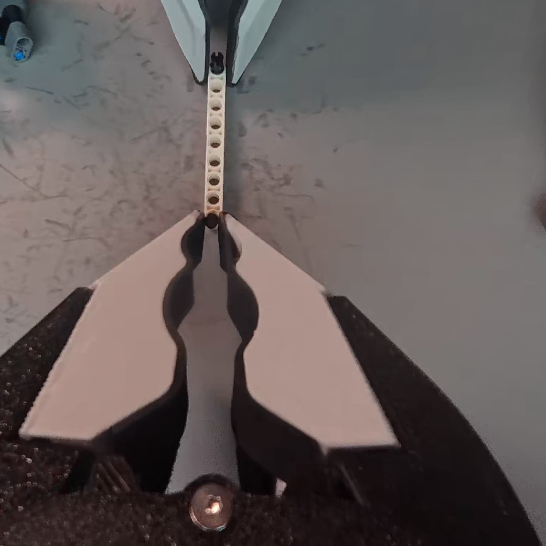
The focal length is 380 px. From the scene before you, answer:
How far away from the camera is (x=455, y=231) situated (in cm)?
18.0

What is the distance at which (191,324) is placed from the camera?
6.36 inches

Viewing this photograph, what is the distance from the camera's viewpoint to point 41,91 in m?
0.15

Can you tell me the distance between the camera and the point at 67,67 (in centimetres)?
15.6

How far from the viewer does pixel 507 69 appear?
0.609 ft

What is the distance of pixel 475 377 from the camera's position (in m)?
0.18

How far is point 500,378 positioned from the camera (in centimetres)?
18.1

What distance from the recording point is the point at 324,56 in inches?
6.84

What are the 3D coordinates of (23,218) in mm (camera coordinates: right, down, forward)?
(-111, -25, 151)

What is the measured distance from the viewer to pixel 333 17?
17.5 centimetres
